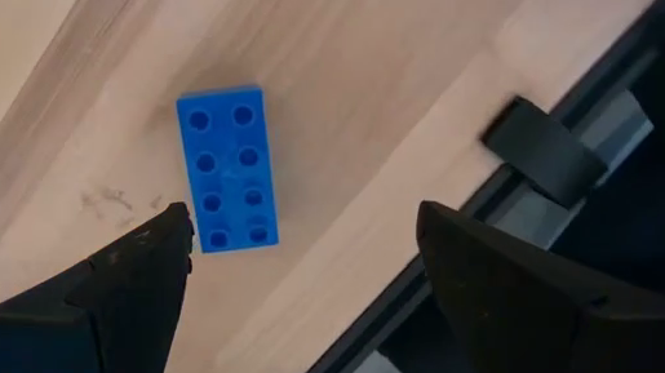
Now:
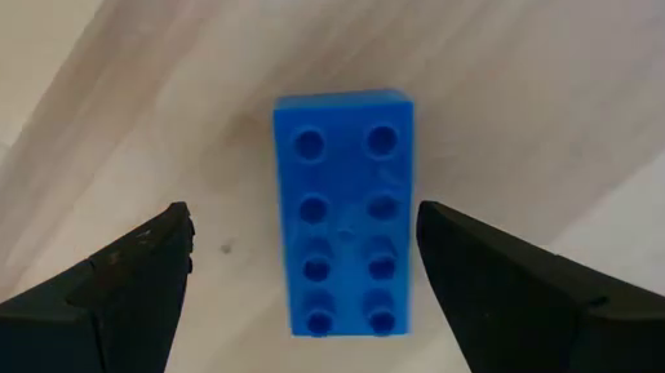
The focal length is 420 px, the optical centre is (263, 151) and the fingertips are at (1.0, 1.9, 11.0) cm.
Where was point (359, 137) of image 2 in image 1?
[229, 113]
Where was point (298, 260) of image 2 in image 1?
[200, 197]
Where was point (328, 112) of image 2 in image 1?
[210, 99]
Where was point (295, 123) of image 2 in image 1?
[189, 106]
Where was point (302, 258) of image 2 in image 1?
[202, 196]
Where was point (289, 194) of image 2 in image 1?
[190, 153]
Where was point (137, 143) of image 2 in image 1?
[85, 132]
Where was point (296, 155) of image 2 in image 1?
[192, 127]
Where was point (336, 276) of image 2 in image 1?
[225, 206]
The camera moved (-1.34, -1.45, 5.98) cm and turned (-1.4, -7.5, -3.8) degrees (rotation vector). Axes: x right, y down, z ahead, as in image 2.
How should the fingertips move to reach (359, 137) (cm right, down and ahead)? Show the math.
Match in image 1: (229, 113)
Lens distortion: small
Without the rotation = (229, 113) rotated by (1.4, 7.5, 3.8) degrees = (287, 102)
Parallax in x = 287 - 359 = -72 px
Pixels from centre = 287 - 263 = 24 px
Depth = (focal length × move right - pixels from centre × move ahead) / parallax = (420 × (-1.34) - 24 × 5.98) / (-72) = (-562.8 - 143.52) / (-72) = -706.32 / (-72) = 9.8 cm
Right of the camera = (x - centre x) × depth / focal length = (359 - 263) × 9.8 / 420 = 2.2 cm
Down from the camera = (y - centre y) × depth / focal length = (137 - 151) × 9.8 / 420 = -0.3 cm
Offset = (right, down, depth) - fingertips = (2.2, -0.3, 9.8) - (1.0, 1.9, 11.0) = (1.2, -2.2, -1.2) cm
Between the fingers? no
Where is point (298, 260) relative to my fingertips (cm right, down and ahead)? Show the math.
Match in image 1: (200, 197)
Lens distortion: small
Without the rotation = (200, 197) rotated by (1.4, 7.5, 3.8) degrees = (253, 184)
Parallax in y = 184 - 260 = -76 px
Pixels from centre = 184 - 151 = 33 px
Depth = (focal length × move down - pixels from centre × move ahead) / parallax = (420 × (-1.45) - 33 × 5.98) / (-76) = (-609 - 197.34) / (-76) = -806.34 / (-76) = 10.6 cm
Right of the camera = (x - centre x) × depth / focal length = (298 - 263) × 10.6 / 420 = 0.9 cm
Down from the camera = (y - centre y) × depth / focal length = (260 - 151) × 10.6 / 420 = 2.8 cm
Offset = (right, down, depth) - fingertips = (0.9, 2.8, 10.6) - (1.0, 1.9, 11.0) = (-0.1, 0.9, -0.4) cm
Between the fingers? yes
